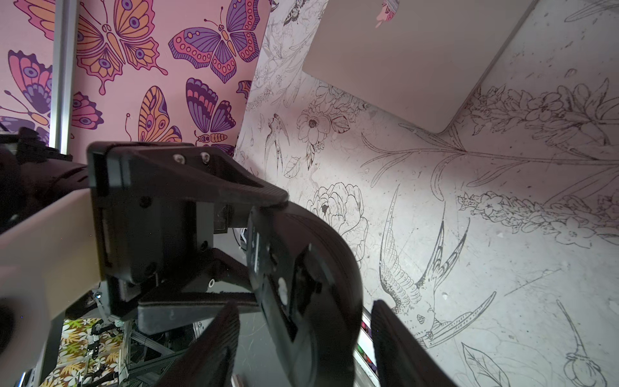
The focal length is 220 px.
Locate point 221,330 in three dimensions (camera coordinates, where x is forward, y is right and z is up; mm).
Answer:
(77, -30, -47)

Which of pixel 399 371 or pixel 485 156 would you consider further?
pixel 485 156

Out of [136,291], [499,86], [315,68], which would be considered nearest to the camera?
[136,291]

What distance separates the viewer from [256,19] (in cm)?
66.1

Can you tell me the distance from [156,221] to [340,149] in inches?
10.88

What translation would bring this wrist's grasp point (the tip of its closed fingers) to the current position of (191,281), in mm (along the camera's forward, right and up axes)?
(49, -76, -6)

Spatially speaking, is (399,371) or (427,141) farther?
(427,141)

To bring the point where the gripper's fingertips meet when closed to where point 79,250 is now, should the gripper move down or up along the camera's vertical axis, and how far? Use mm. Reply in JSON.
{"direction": "up", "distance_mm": 22}

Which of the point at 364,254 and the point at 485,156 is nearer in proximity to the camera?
the point at 485,156

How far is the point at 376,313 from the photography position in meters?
0.09

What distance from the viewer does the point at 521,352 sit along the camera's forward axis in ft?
0.59

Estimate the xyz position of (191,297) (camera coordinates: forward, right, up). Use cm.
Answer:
(13.3, -6.9, -6.2)

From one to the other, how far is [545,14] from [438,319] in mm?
277

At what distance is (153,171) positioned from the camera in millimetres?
110

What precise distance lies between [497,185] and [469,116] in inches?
2.75

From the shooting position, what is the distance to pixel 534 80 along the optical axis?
18.8cm

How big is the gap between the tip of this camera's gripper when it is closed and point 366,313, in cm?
23.3

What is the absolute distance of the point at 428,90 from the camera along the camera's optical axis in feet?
0.82

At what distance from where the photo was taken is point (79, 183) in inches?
5.90

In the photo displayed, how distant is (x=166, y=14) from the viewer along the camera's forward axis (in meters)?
0.55

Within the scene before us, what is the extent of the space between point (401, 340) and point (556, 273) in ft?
0.63

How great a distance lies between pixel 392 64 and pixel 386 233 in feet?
0.68

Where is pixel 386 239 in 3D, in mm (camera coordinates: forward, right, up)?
(276, 105, -59)

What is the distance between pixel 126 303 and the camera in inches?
5.23

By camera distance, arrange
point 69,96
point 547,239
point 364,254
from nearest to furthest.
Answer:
point 547,239 < point 364,254 < point 69,96

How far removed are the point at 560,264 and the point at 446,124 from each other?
0.465 ft

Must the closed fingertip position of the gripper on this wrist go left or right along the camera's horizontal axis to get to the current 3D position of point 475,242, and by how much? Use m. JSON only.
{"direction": "right", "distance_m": 0.164}
